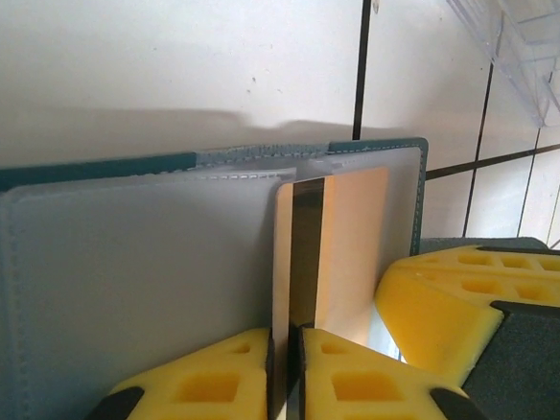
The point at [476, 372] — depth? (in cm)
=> 9.9 centimeters
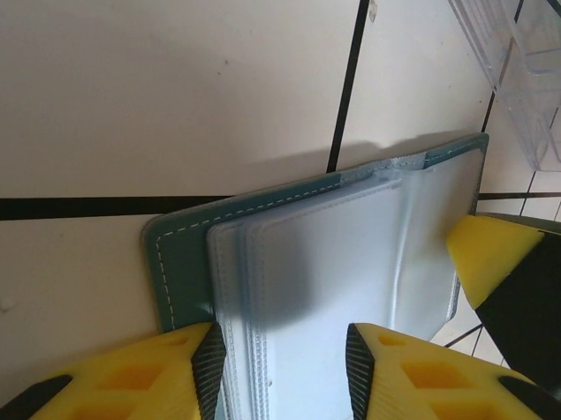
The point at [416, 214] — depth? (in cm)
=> 13.4 centimeters
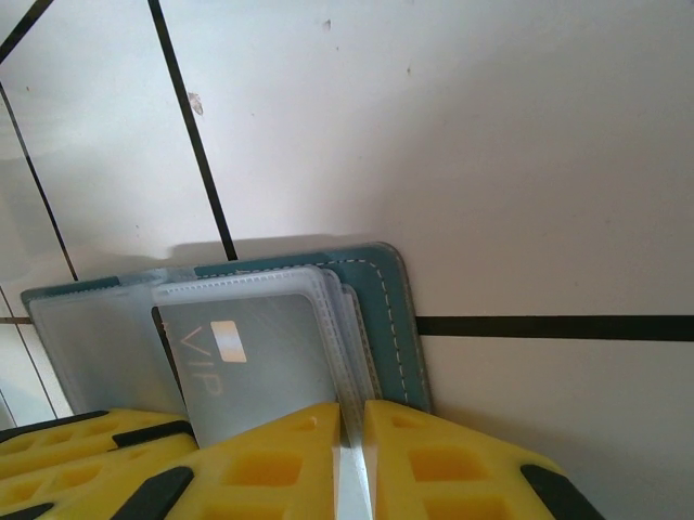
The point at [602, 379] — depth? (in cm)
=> 6.7 centimeters
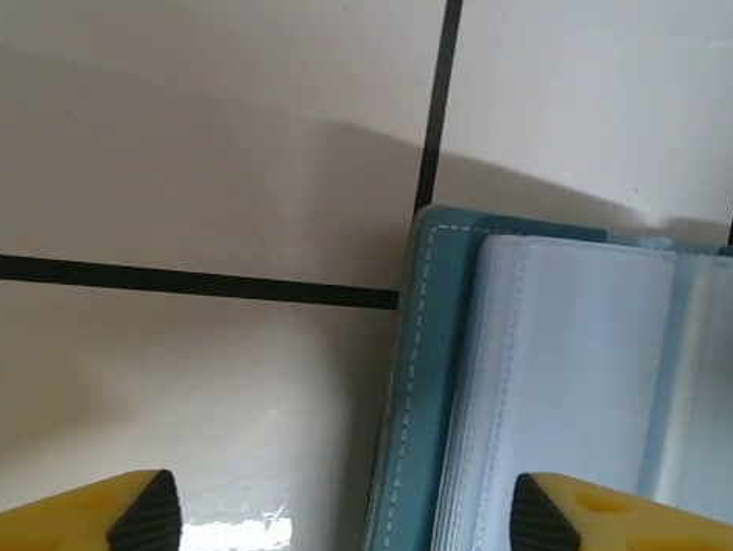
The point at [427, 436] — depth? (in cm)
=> 11.0 centimeters
